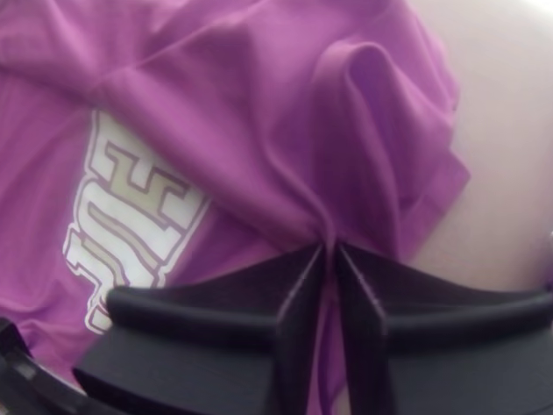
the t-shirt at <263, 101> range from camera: 0.117 m
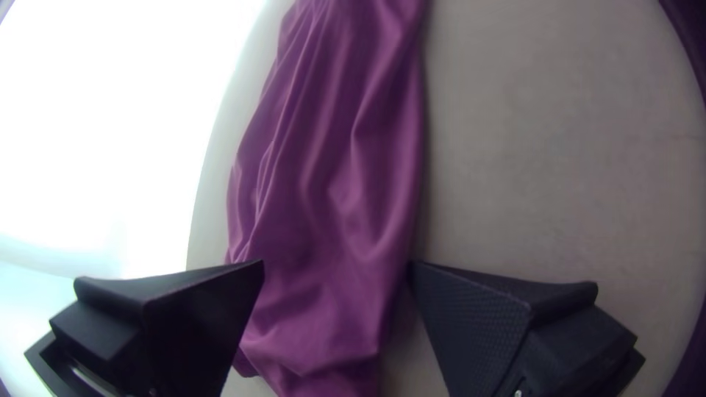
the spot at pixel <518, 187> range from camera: 0.083 m
